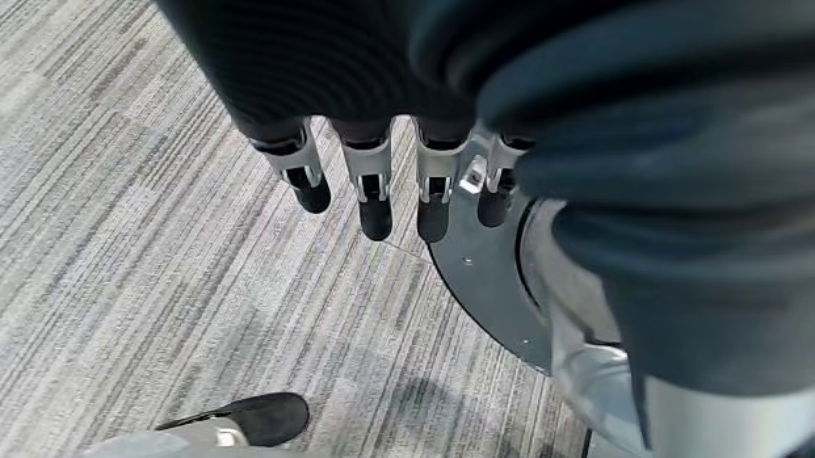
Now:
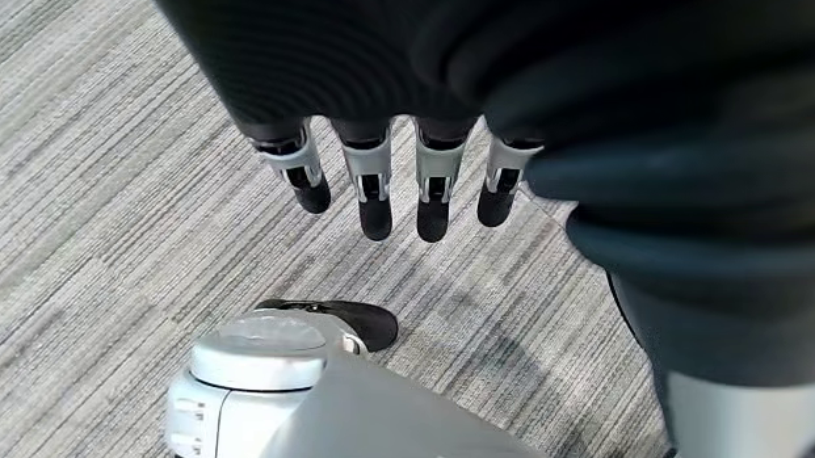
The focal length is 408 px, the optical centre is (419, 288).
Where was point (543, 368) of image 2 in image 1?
[457, 393]
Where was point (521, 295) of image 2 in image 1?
[416, 334]
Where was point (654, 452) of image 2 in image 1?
[576, 434]
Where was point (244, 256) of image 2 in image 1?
[123, 389]
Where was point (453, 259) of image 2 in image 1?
[343, 321]
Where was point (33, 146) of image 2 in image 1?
out of view
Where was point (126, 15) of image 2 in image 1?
out of view
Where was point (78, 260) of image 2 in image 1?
out of view
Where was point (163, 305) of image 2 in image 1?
out of view
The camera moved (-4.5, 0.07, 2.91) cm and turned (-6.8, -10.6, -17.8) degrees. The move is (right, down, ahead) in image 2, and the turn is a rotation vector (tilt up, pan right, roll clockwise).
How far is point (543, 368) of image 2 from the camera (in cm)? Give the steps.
Match in image 1: (457, 393)
Lens distortion: small
Without the rotation = (457, 393) rotated by (6.8, 10.6, 17.8) degrees = (505, 364)
Shift in x = 505 - 543 = -38 px
Pixels from centre = 505 - 419 = 86 px
Depth = (focal length * move right - pixels from centre * move ahead) / shift = (408 * (-4.5) - 86 * 2.91) / (-38) = (-1836 - 250.26) / (-38) = -2086.26 / (-38) = 54.9 cm
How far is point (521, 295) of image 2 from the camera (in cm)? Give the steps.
Match in image 1: (416, 334)
Lens distortion: small
Without the rotation = (416, 334) rotated by (6.8, 10.6, 17.8) degrees = (484, 295)
Shift in x = 484 - 521 = -37 px
Pixels from centre = 484 - 419 = 65 px
Depth = (focal length * move right - pixels from centre * move ahead) / shift = (408 * (-4.5) - 65 * 2.91) / (-37) = (-1836 - 189.15) / (-37) = -2025.15 / (-37) = 54.7 cm
